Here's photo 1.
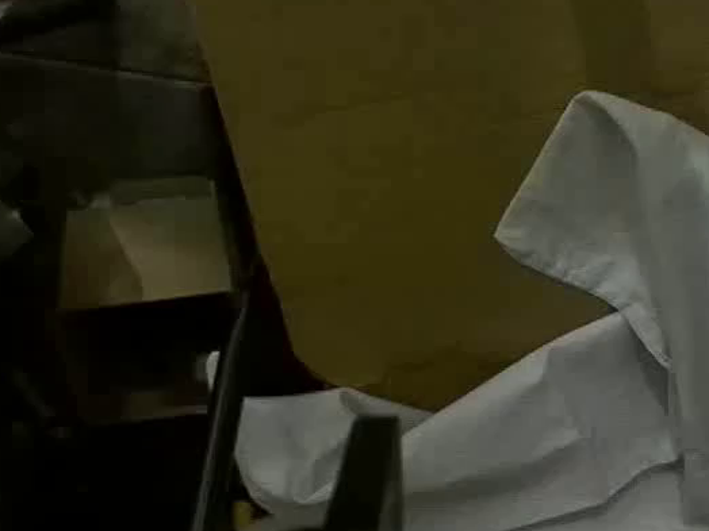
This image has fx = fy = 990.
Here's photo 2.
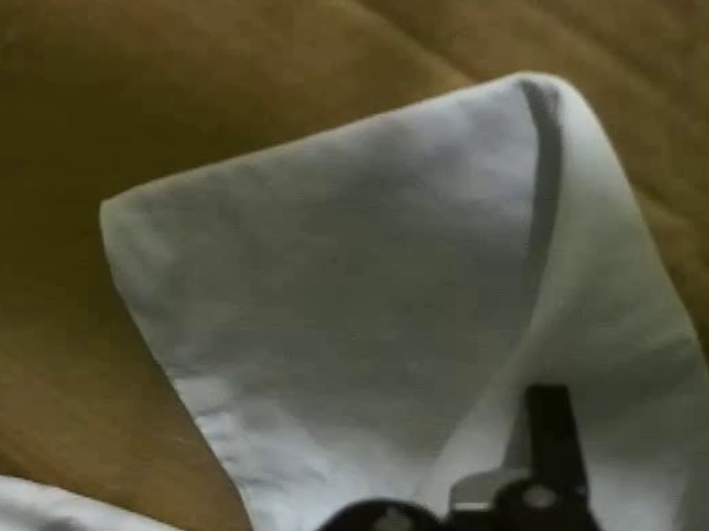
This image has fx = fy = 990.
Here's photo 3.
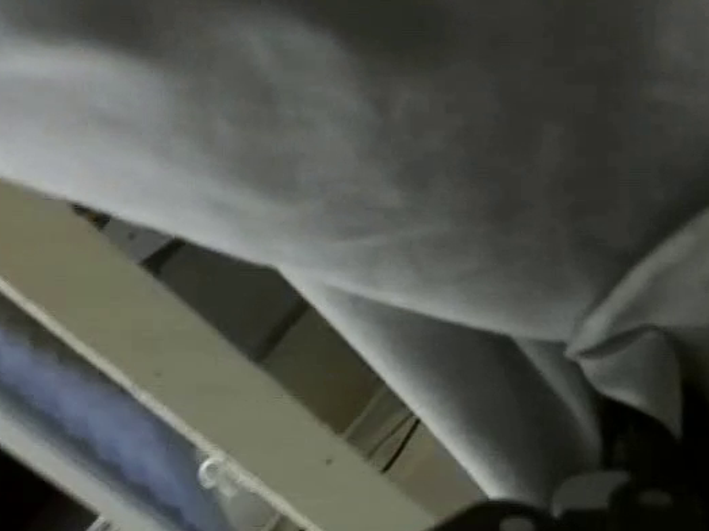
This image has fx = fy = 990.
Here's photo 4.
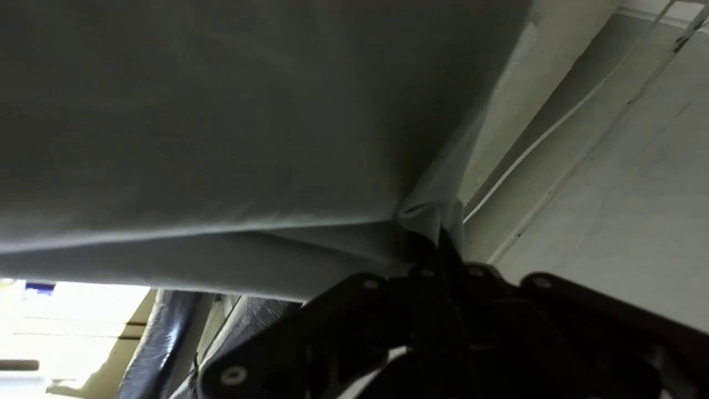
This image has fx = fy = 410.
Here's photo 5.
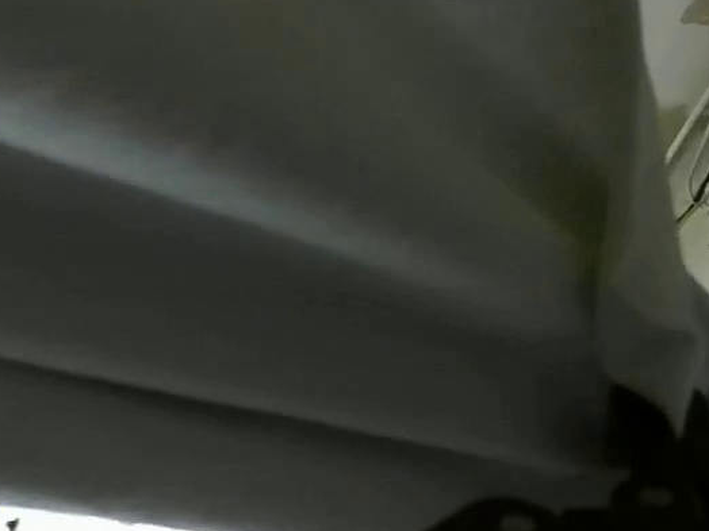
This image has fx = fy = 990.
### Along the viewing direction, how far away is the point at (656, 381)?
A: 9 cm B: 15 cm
B

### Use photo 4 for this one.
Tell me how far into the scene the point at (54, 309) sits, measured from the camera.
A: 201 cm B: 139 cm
A

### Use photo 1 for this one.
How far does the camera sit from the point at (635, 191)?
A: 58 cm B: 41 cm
A

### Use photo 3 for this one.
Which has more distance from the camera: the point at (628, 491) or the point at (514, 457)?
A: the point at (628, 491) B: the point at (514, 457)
B

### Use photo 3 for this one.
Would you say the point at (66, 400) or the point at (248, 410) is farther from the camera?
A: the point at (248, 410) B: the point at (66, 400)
B

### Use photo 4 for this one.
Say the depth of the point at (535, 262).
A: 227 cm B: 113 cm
B

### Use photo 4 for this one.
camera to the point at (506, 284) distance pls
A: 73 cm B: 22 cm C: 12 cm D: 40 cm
C

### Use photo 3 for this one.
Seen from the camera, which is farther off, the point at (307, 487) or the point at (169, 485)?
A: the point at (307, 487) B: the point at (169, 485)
B

